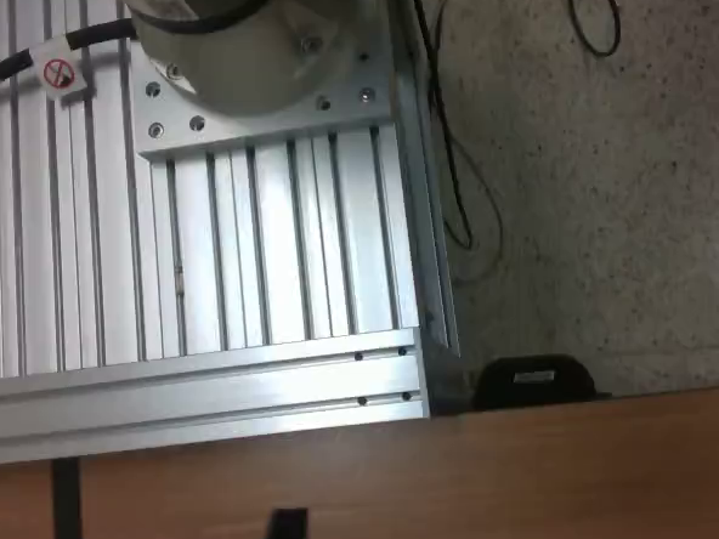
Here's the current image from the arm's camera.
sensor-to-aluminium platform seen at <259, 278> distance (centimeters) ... 50.8
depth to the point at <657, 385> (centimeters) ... 116.5
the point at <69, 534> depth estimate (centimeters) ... 57.2
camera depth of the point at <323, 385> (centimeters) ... 48.5
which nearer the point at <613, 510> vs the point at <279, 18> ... point at <279, 18>
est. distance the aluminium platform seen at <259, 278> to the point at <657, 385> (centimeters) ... 86.6
